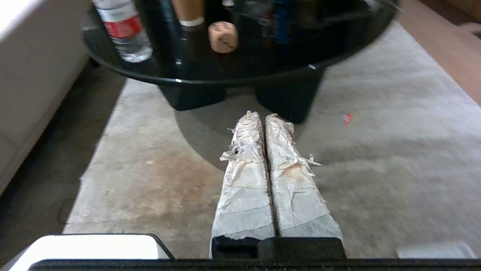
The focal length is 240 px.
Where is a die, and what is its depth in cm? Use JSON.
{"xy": [223, 36], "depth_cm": 50.5}
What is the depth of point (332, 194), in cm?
75.4
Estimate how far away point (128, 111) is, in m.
1.087
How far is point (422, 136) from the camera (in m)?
0.865
